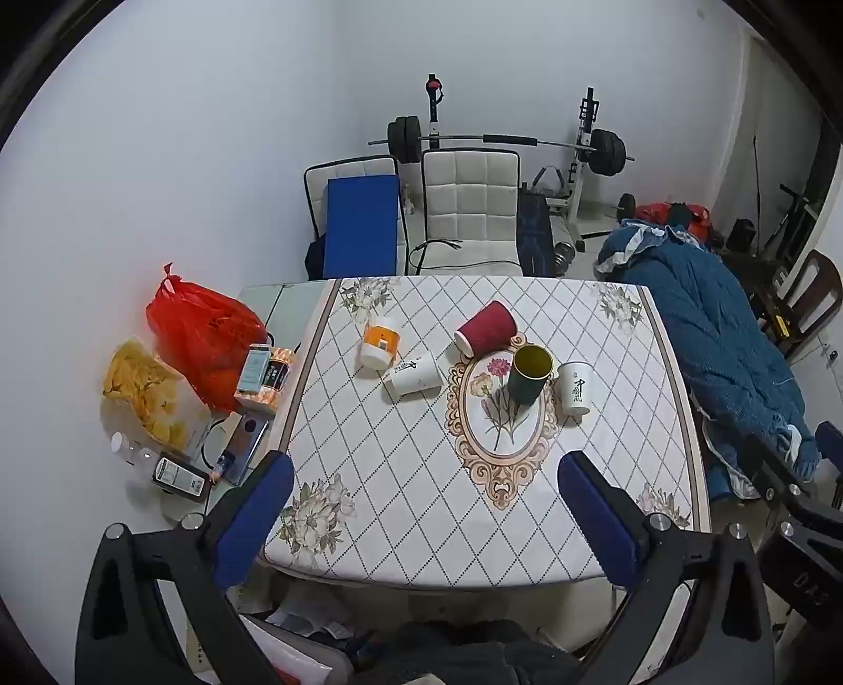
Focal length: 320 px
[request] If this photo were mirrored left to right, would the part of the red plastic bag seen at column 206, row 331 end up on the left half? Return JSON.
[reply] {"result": "no"}
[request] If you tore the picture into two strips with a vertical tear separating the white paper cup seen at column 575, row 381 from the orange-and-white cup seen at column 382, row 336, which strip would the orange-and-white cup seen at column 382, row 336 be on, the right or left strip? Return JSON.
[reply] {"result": "left"}
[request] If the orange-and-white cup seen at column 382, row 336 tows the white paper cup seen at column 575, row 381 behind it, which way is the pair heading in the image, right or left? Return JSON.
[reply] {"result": "left"}
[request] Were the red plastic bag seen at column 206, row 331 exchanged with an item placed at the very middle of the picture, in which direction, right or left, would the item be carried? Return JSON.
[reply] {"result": "left"}
